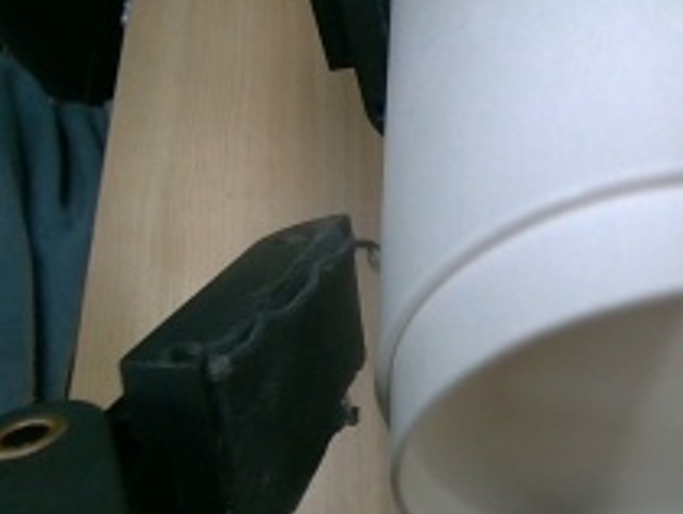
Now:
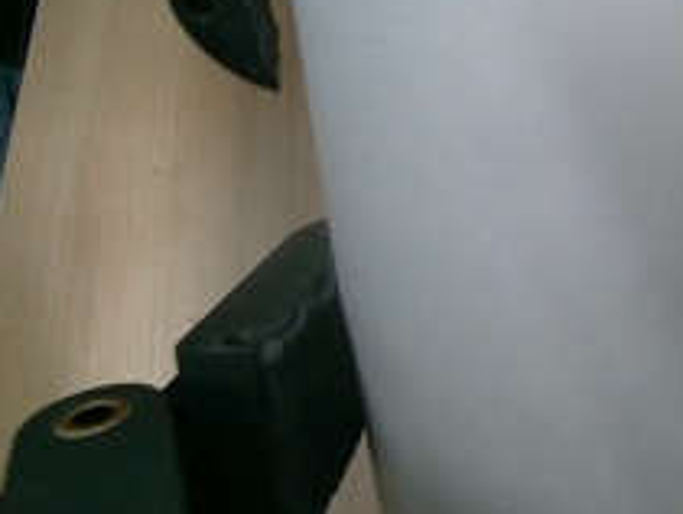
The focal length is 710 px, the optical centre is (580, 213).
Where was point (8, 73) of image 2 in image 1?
[90, 111]
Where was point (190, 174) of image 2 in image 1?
[261, 197]
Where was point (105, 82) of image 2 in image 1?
[183, 118]
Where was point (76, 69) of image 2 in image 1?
[157, 107]
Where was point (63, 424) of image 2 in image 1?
on the gripper
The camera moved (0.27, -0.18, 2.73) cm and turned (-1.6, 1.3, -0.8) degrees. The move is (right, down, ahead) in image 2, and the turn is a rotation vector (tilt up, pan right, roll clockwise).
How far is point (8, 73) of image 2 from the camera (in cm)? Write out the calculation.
Same point in image 1: (90, 111)
Lens distortion: too large to triangulate
Estimated depth: about 27.1 cm
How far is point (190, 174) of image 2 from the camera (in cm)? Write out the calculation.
Same point in image 1: (261, 197)
Lens distortion: small
Without the rotation = (261, 197) rotated by (1.6, -1.3, 0.8) degrees = (241, 172)
Parallax in x = 241 - 190 = 51 px
Pixels from centre = 241 - 580 = -339 px
Depth = (focal length * move right - pixels from centre * move ahead) / parallax = (710 * 0.27 - (-339) * 2.73) / 51 = (191.7 - (-925.47)) / 51 = 1117.17 / 51 = 21.9 cm
